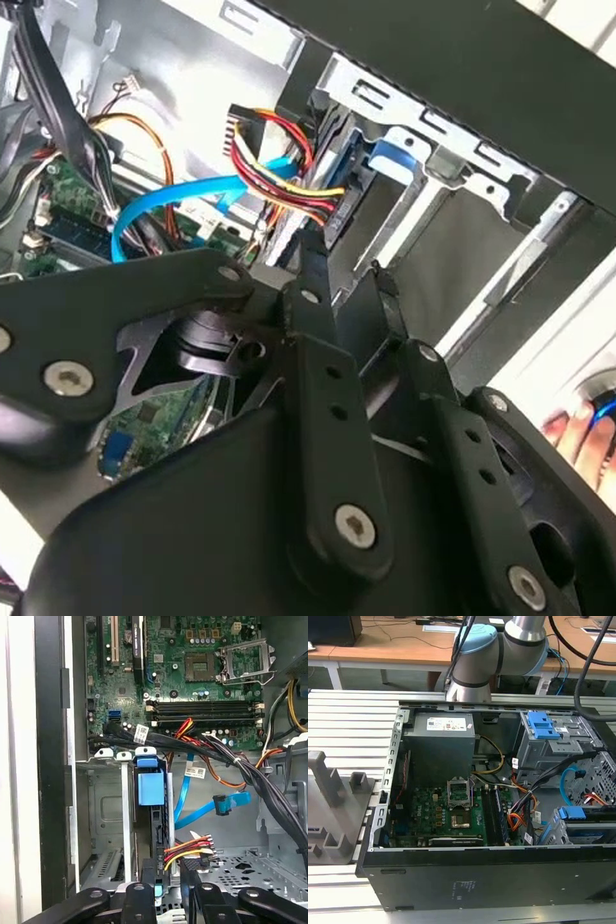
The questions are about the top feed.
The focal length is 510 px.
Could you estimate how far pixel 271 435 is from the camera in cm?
7.9

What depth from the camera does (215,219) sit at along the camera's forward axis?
1.012 feet

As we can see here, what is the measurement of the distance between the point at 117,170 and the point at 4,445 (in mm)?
318

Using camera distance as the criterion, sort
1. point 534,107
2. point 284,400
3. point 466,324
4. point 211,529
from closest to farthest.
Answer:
point 211,529 < point 284,400 < point 534,107 < point 466,324

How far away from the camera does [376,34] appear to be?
0.151m

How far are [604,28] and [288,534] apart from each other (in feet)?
1.183

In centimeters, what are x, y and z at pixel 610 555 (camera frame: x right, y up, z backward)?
(5.0, -4.1, -8.4)

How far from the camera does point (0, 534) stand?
0.201ft

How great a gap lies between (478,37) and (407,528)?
0.140m

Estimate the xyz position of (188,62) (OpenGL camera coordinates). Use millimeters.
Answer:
(-75, 153, -314)

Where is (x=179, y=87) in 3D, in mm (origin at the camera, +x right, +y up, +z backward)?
(-82, 141, -322)

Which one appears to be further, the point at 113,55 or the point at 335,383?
the point at 113,55

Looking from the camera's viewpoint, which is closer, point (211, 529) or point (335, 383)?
point (211, 529)

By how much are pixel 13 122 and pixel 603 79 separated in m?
0.259

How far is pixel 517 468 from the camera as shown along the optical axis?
4.12 inches

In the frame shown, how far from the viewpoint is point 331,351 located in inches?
3.79

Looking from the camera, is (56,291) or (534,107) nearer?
(56,291)

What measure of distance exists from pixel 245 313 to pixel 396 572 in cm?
5.9

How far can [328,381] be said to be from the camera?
0.287 ft

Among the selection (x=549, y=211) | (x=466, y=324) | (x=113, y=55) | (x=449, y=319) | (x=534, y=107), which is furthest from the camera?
(x=113, y=55)

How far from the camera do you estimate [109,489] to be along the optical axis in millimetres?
61

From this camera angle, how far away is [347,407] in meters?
0.083

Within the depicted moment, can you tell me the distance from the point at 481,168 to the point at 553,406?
33.3 centimetres
